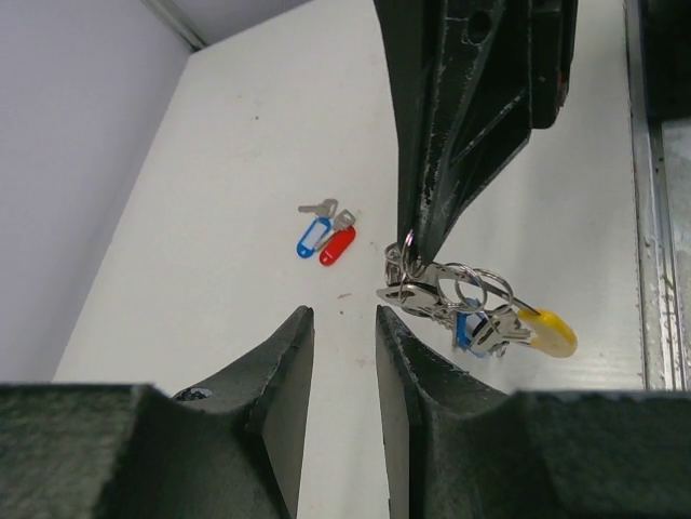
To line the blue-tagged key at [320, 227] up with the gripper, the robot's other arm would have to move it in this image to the right.
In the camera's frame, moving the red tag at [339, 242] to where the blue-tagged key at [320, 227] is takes 2.1 centimetres to the left, 1.7 centimetres up and 2.0 centimetres forward.
